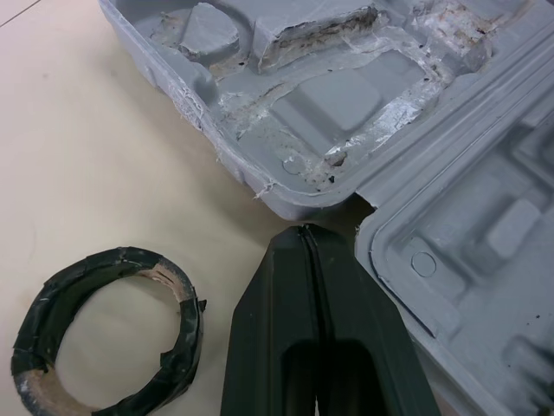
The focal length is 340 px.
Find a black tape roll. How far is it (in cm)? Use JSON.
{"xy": [108, 334], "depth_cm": 9.2}
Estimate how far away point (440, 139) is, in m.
0.10
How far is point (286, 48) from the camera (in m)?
0.13
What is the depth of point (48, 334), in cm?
8.5
